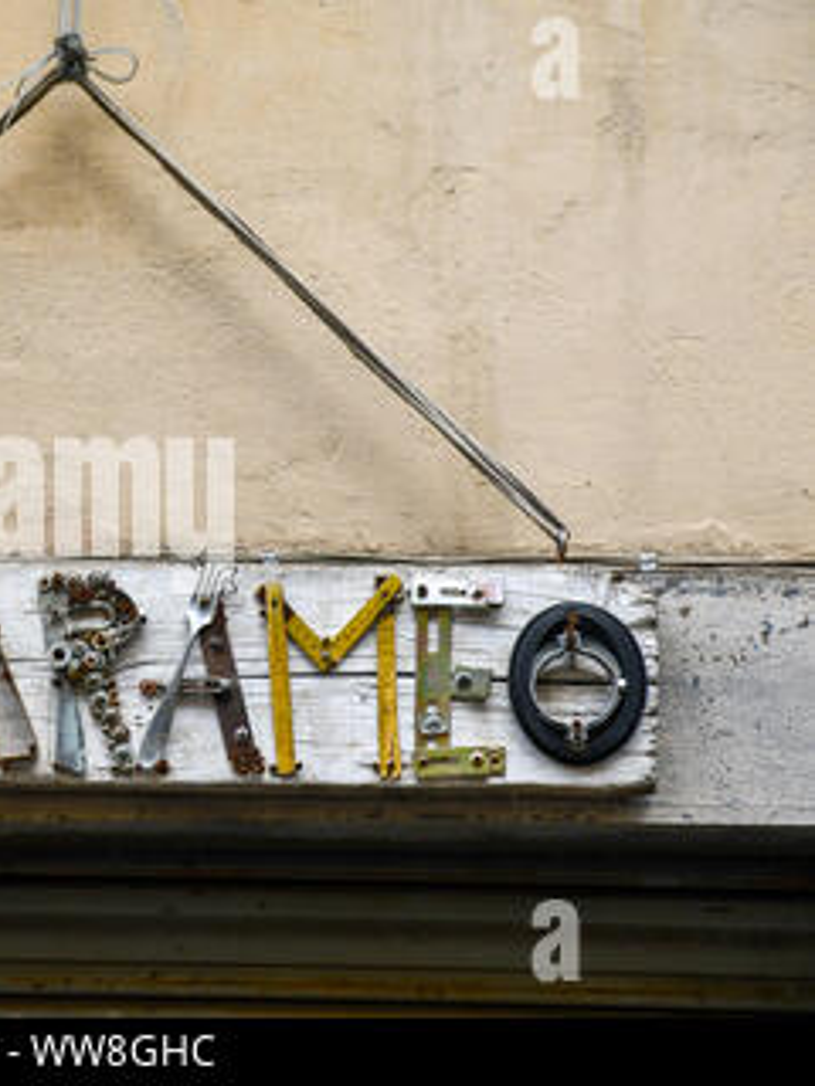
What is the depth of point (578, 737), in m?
6.48
